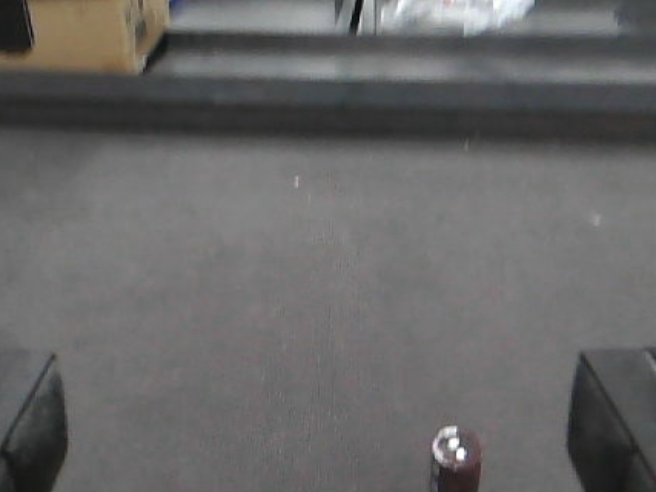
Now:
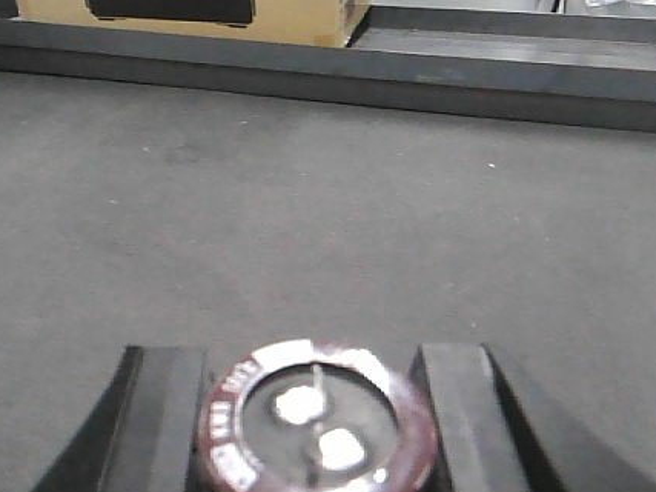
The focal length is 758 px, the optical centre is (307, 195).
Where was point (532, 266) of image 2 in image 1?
[340, 279]
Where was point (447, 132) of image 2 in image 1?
[251, 153]
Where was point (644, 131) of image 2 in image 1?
[438, 138]
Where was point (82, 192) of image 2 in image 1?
out of view
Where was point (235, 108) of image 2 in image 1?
[21, 144]
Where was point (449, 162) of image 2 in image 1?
[253, 182]
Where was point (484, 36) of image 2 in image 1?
[284, 57]
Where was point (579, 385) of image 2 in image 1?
[391, 393]
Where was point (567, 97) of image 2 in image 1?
[364, 110]
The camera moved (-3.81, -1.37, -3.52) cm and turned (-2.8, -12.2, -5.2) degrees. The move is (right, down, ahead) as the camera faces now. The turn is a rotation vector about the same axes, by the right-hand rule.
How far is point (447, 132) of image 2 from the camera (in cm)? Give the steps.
Same point in image 1: (251, 153)
Lens distortion: small
With the camera's turn undone = (251, 153) rotated by (2.8, 12.2, 5.2) degrees = (419, 118)
Shift in x = 419 - 447 = -28 px
Pixels from centre = 419 - 307 = 112 px
Depth = (focal length * move right - pixels from centre * move ahead) / shift = (758 * (-3.81) - 112 * (-3.52)) / (-28) = (-2887.98 - (-394.24)) / (-28) = -2493.74 / (-28) = 89.1 cm
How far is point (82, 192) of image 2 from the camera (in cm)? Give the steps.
Same point in image 1: out of view, so can't triangulate
Depth ~ 81.7 cm
